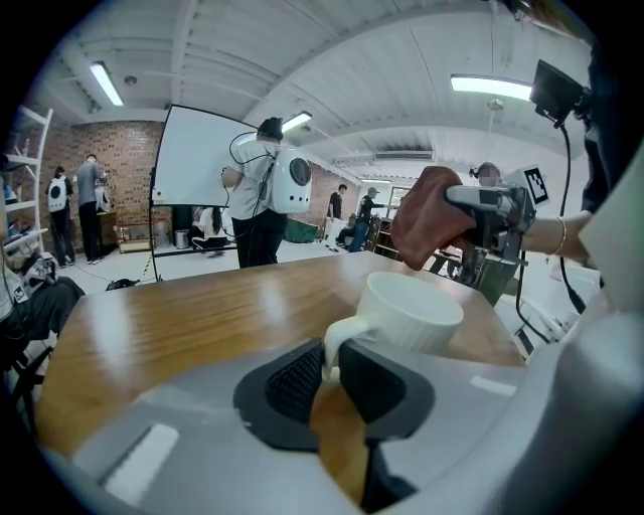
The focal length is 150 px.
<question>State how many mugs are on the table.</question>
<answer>There is one mug on the table.</answer>
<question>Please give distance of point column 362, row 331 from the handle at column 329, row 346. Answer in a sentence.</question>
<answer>The estimated distance from the handle at column 329, row 346 to point column 362, row 331 is 2.5 cm.</answer>
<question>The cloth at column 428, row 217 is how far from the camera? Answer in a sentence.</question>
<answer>The picture puts the cloth at column 428, row 217 at a depth of 19.6 cm.</answer>
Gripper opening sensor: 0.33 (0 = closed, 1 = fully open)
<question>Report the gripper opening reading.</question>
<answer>The gripper opening reading is 0.33.</answer>
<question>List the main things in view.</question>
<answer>A white mug, a reddish-brown cloth, a wooden table, a whiteboard, gripper jaws and several people are in view.</answer>
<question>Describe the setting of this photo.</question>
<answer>It is a large indoor workspace with brick walls, a white ceiling and bright strip lights.</answer>
